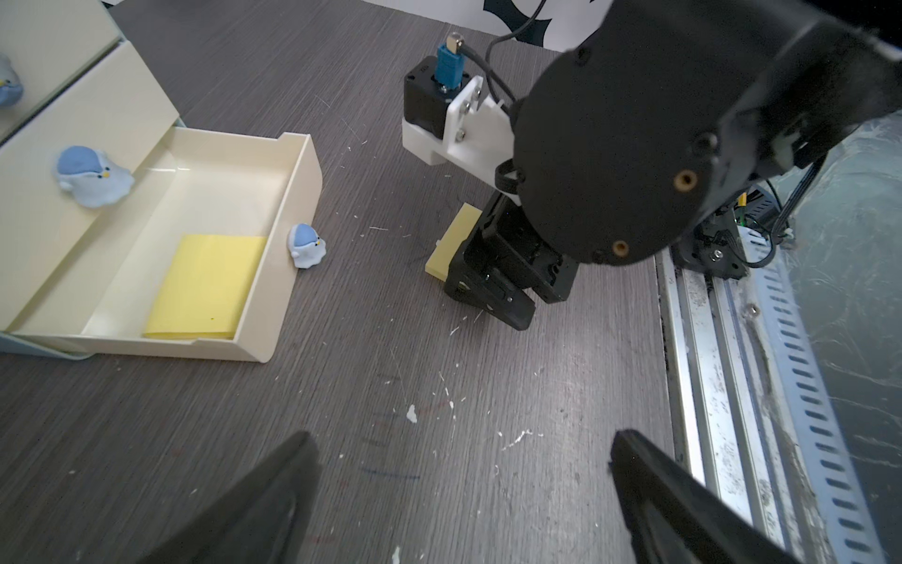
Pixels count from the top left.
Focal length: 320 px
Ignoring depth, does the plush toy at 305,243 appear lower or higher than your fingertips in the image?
Higher.

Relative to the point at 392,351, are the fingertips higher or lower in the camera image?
Lower.

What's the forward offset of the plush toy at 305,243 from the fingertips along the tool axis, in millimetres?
162mm.

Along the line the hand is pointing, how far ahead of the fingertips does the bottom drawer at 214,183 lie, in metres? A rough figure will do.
0.24m.

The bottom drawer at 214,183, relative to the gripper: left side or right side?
Left.

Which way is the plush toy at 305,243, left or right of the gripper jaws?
Left.

